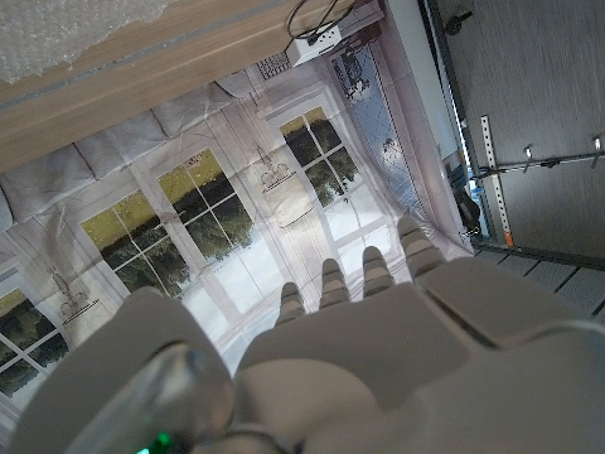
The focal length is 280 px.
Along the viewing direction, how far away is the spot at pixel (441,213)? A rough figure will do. 104 cm.
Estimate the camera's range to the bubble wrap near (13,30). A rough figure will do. 28 cm.
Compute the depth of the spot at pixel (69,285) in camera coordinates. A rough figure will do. 65 cm.
